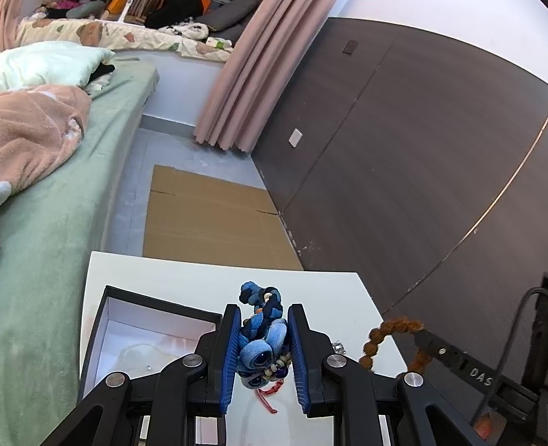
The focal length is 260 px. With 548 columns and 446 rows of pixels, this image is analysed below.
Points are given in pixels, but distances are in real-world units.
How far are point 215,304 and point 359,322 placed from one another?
0.234m

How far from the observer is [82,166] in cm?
34.3

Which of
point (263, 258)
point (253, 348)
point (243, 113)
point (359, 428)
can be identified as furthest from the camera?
point (243, 113)

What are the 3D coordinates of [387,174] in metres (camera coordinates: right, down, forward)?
(0.408, -0.178, 0.854)

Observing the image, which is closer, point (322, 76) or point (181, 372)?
point (181, 372)

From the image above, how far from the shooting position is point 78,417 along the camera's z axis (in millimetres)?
37

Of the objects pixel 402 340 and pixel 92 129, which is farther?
pixel 402 340

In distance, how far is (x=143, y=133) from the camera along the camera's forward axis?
1.420 metres

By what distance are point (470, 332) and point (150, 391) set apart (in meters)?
0.762

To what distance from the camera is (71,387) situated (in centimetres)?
13.7

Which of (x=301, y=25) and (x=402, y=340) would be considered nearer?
(x=402, y=340)

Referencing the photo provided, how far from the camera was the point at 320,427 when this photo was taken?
214 mm

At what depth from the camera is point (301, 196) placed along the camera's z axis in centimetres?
126.2

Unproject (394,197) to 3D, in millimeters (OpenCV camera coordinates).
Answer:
(415, -92, 817)

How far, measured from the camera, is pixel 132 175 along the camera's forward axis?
1.081 metres

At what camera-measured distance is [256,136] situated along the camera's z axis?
5.496ft

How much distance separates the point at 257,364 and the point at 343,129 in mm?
1149

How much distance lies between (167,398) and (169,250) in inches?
35.28

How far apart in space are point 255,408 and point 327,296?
0.217 meters

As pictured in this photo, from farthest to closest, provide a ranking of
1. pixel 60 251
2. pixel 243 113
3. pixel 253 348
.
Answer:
pixel 243 113
pixel 60 251
pixel 253 348

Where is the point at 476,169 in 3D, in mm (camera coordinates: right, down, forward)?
(592, -172, 569)

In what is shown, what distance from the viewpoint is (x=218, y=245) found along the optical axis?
39.92 inches

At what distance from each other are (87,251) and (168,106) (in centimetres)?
149.3
